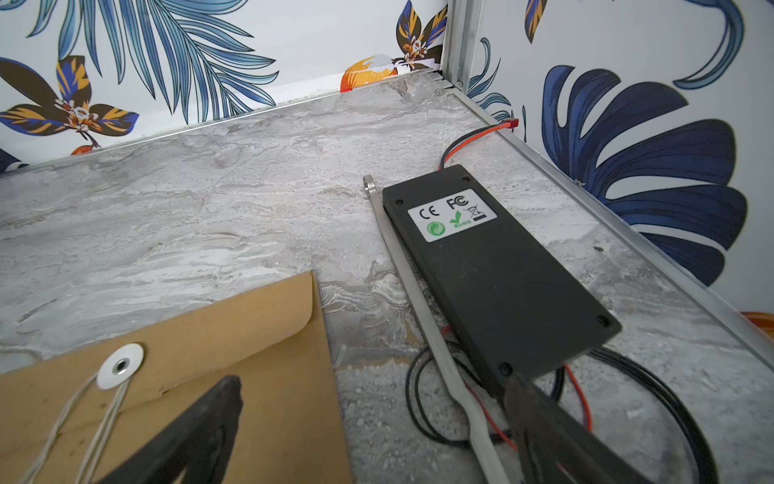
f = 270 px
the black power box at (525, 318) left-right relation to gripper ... right
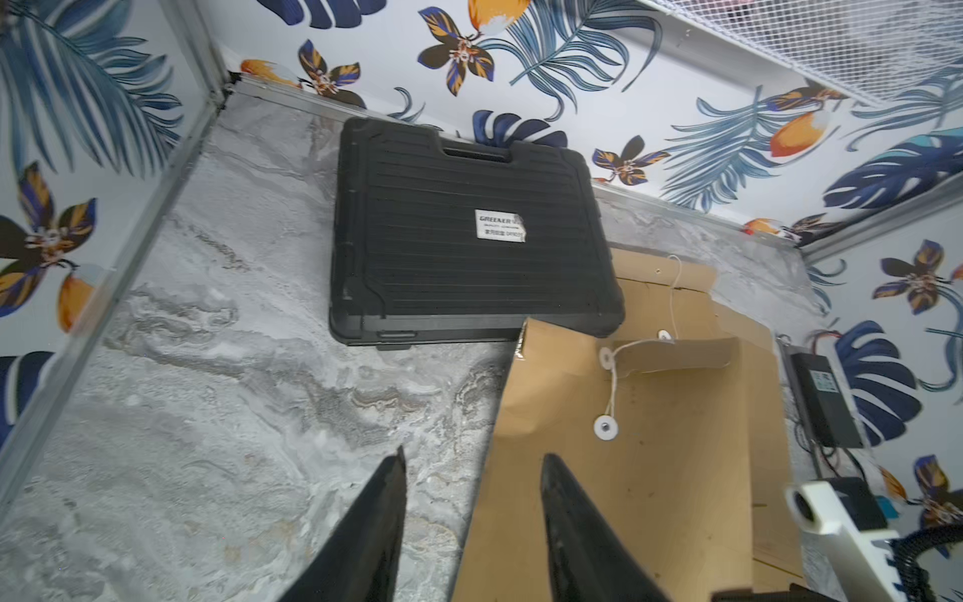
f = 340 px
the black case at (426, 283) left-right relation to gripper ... left
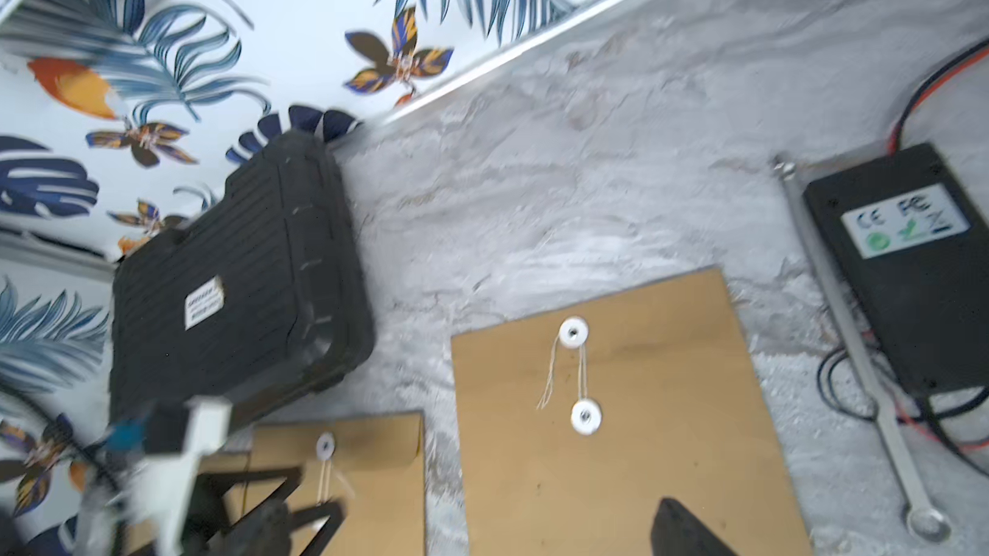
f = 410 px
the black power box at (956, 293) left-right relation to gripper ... right
